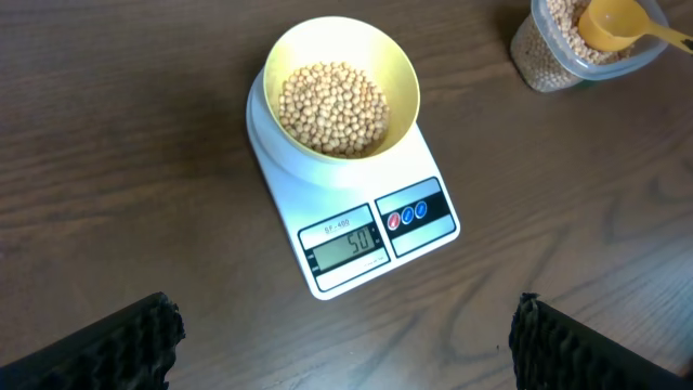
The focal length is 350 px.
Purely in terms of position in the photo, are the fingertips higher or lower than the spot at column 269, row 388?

Higher

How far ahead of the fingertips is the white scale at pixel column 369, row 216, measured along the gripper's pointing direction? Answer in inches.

7.8 inches

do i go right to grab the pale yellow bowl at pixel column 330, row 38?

No

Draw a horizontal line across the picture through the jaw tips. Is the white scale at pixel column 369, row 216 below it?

No

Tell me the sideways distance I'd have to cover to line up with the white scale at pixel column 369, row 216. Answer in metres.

0.018 metres right

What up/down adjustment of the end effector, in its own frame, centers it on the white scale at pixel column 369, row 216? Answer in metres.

0.079 metres down

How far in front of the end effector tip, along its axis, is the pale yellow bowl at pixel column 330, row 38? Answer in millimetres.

244 millimetres

